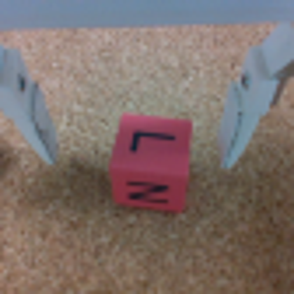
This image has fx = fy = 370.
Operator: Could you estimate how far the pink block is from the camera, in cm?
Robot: 16.1
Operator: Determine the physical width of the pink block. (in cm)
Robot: 3.2
